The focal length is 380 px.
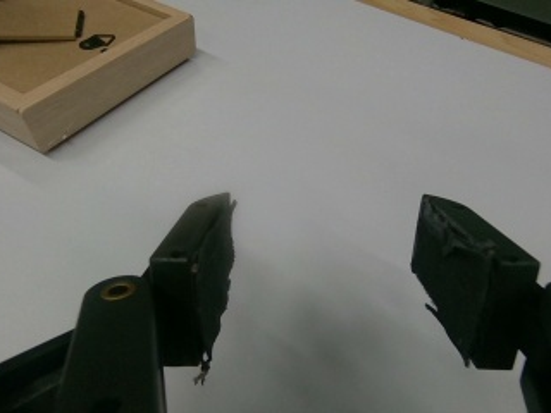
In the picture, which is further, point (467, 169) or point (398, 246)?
point (467, 169)

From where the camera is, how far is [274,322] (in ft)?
0.473

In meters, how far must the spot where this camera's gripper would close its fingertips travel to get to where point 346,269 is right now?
0.057

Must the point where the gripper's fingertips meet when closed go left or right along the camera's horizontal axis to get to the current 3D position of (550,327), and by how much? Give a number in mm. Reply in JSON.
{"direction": "right", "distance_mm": 32}

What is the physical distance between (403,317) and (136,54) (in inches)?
7.39

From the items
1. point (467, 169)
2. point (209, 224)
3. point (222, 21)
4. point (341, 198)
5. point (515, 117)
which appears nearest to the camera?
point (209, 224)

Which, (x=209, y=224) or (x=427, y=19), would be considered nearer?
(x=209, y=224)

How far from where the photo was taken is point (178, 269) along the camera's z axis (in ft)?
0.228

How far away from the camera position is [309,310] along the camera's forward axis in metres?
0.148

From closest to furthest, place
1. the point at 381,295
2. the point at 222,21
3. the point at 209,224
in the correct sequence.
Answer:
1. the point at 209,224
2. the point at 381,295
3. the point at 222,21

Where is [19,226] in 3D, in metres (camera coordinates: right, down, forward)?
(-0.109, 0.008, 0.161)

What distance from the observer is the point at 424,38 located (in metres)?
0.306

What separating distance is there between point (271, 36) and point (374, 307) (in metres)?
0.219

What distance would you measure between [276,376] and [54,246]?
0.104 metres

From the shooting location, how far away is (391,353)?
0.140 m

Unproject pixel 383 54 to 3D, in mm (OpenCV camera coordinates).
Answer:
(82, -117, 283)

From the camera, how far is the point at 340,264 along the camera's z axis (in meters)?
0.163

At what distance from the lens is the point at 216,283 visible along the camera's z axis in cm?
8.2

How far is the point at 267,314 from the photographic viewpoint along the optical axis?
0.479ft

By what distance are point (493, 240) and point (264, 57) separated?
227mm

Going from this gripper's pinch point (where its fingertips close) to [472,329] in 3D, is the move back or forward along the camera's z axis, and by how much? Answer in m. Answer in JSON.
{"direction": "back", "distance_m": 0.039}

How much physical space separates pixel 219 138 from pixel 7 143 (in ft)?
0.345

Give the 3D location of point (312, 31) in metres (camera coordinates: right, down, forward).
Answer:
(0.029, -0.138, 0.294)

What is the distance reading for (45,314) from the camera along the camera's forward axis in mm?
139

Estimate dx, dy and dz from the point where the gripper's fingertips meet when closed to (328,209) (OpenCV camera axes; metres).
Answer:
(0.013, -0.005, 0.069)

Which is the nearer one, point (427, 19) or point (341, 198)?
point (341, 198)

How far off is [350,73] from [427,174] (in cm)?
10.0
